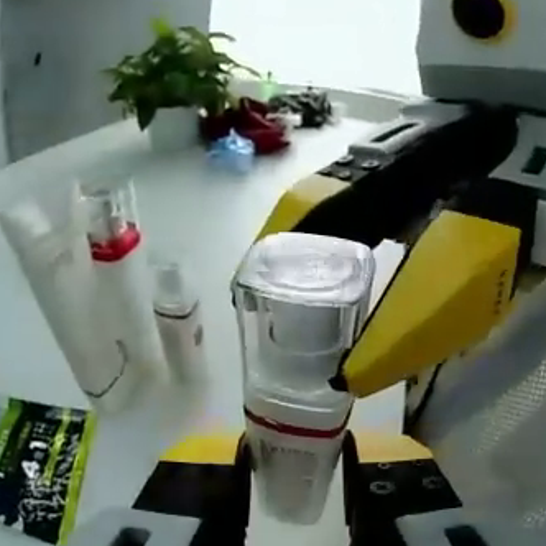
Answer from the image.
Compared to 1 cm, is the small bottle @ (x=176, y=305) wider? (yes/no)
yes
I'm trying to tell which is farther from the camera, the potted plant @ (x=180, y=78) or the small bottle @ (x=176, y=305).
The potted plant is farther.
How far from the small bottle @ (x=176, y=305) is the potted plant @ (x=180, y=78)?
68.6 cm or so.
